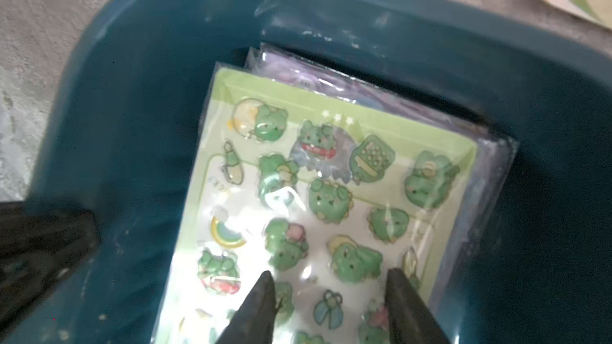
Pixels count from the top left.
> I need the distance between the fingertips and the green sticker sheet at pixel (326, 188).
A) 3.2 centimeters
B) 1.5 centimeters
A
